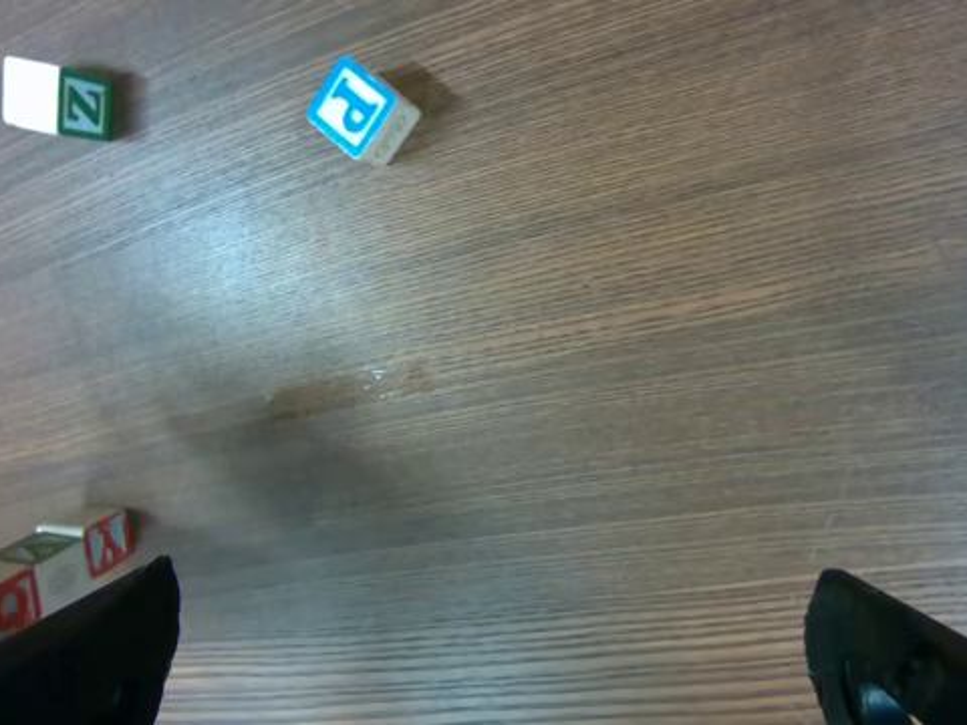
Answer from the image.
The Euclidean distance from the gripper fingertips to the tower at 17,589 is 12 inches.
